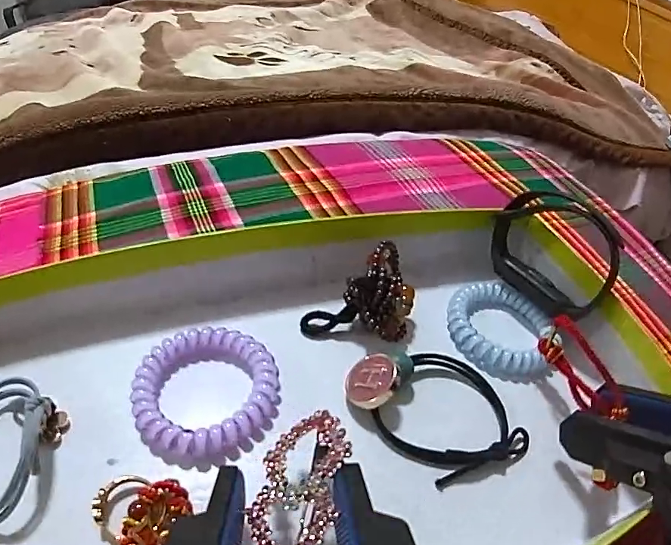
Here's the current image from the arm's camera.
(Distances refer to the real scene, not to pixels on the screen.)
the point at (184, 35) to the point at (538, 84) straight line = 74.3 cm
direct distance the point at (190, 530)–the point at (476, 216) = 18.8 cm
more remote of the point at (669, 264) and the point at (476, 216) = the point at (669, 264)
the point at (190, 530) distance from lens = 8.1 cm
farther object (the point at (30, 304) | the point at (184, 35)) = the point at (184, 35)
additional distance the point at (538, 84) beyond the point at (424, 98) = 31.3 cm
distance between the point at (424, 98) and the point at (30, 304) = 45.0 cm
